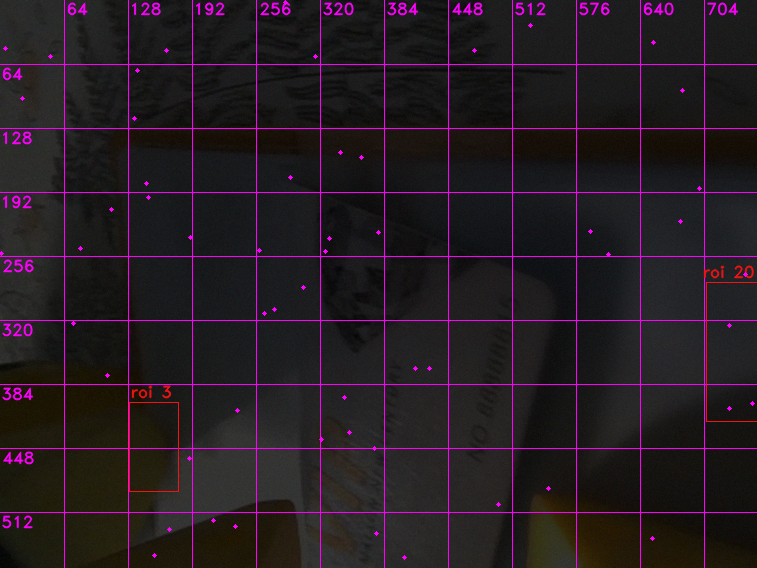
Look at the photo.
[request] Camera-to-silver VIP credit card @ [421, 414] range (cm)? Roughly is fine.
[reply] 10
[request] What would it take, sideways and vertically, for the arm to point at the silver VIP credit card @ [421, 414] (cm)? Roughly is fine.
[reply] 0 right, 1 up
